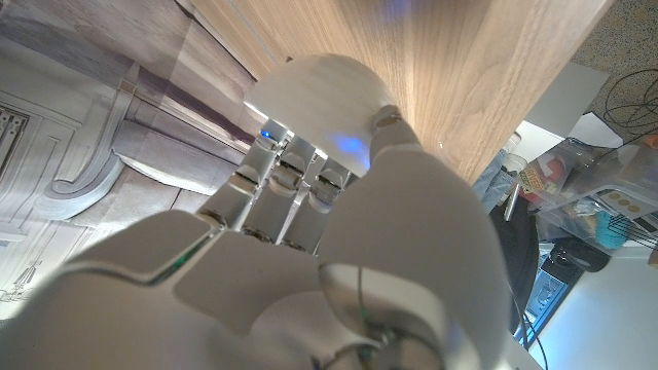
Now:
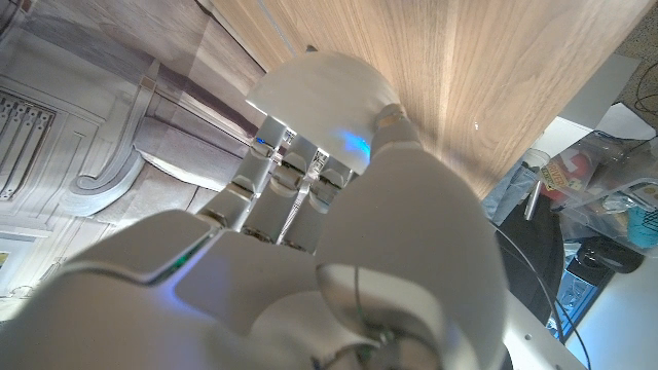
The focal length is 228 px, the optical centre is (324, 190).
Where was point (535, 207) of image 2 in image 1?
[514, 208]
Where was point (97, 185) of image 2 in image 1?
[73, 189]
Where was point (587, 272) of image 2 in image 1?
[559, 271]
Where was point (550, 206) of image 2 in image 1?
[527, 207]
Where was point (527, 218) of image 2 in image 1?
[507, 219]
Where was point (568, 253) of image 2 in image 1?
[542, 252]
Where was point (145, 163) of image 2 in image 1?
[124, 167]
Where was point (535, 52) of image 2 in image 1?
[479, 92]
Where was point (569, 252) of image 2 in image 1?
[543, 251]
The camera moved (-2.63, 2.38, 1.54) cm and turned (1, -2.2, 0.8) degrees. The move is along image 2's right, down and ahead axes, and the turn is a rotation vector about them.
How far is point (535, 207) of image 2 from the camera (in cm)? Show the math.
In image 1: (514, 208)
Lens distortion: small
With the camera's turn undone = (514, 208) rotated by (-1, 2.2, -0.8) degrees = (530, 210)
Shift in x = 530 - 535 = -5 px, too small to triangulate
Depth ≈ 163.4 cm
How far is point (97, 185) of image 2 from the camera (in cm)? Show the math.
In image 1: (73, 189)
Lens distortion: small
With the camera's turn undone = (73, 189) rotated by (-1, 2.2, -0.8) degrees = (92, 196)
Shift in y = 196 - 185 = 11 px
Pixels from centre = 196 - 190 = 6 px
Depth = (focal length * move down - pixels from centre * move ahead) / shift = (228 * 2.38 - 6 * 1.54) / 11 = (542.64 - 9.24) / 11 = 533.4 / 11 = 48.5 cm
